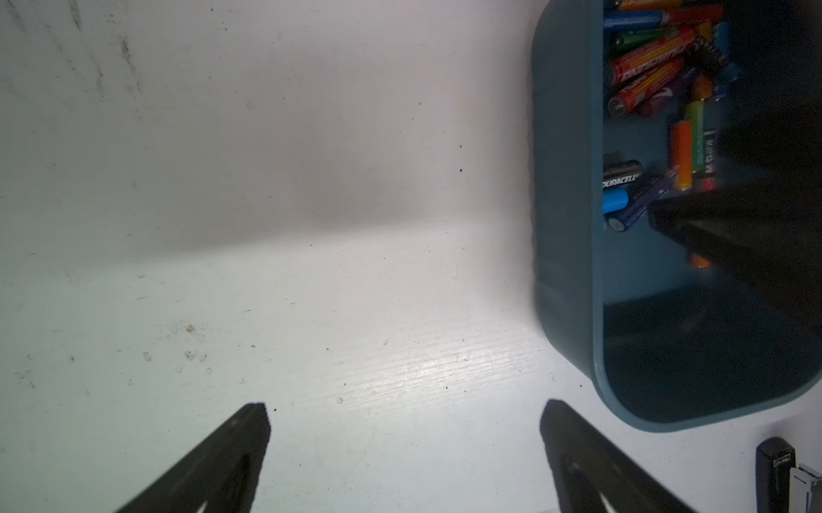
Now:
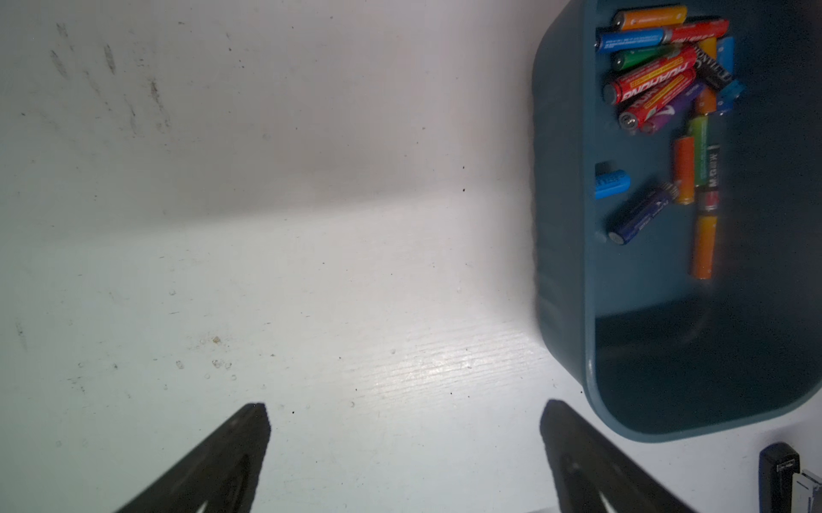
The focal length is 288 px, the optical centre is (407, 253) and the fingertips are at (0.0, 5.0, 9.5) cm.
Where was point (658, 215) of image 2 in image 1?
[658, 202]
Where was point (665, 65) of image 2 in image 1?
[664, 45]
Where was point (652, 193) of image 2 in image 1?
[654, 180]
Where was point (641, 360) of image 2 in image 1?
[643, 350]
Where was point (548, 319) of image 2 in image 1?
[550, 307]
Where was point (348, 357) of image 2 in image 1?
[336, 349]
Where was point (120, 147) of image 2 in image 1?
[84, 111]
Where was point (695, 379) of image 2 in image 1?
[699, 368]
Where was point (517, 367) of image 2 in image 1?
[516, 359]
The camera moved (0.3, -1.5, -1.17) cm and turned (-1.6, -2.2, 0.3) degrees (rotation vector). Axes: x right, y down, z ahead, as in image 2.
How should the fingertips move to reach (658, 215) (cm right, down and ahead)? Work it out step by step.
In image 1: (658, 202)
Lens distortion: small
Without the rotation = (658, 202) rotated by (1.6, 2.2, -0.3) degrees = (679, 190)
Parallax in y = 190 − 215 = -25 px
Pixels from centre = 190 − 253 = -63 px
Depth = (focal length × move down − pixels from centre × move ahead) ÷ parallax = (288 × (-1.5) − (-63) × (-1.17)) ÷ (-25) = (-432 − 73.71) ÷ (-25) = -505.71 ÷ (-25) = 20.2 cm
Right of the camera ≈ 17.6 cm
Down from the camera ≈ -2.5 cm
From the fingertips = (right, down, depth) − fingertips = (17.6, -2.5, 20.2) − (0.0, 5.0, 9.5) = (17.6, -7.5, 10.7) cm
Is that point where the fingertips would close? no
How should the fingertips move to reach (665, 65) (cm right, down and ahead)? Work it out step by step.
In image 1: (664, 45)
Lens distortion: small
Without the rotation = (664, 45) rotated by (1.6, 2.2, -0.3) degrees = (689, 23)
Parallax in y = 23 − 65 = -42 px
Pixels from centre = 23 − 253 = -230 px
Depth = (focal length × move down − pixels from centre × move ahead) ÷ parallax = (288 × (-1.5) − (-230) × (-1.17)) ÷ (-42) = (-432 − 269.1) ÷ (-42) = -701.1 ÷ (-42) = 16.7 cm
Right of the camera ≈ 15.0 cm
Down from the camera ≈ -10.3 cm
From the fingertips = (right, down, depth) − fingertips = (15.0, -10.3, 16.7) − (0.0, 5.0, 9.5) = (15.0, -15.3, 7.2) cm
Is that point where the fingertips would close? no
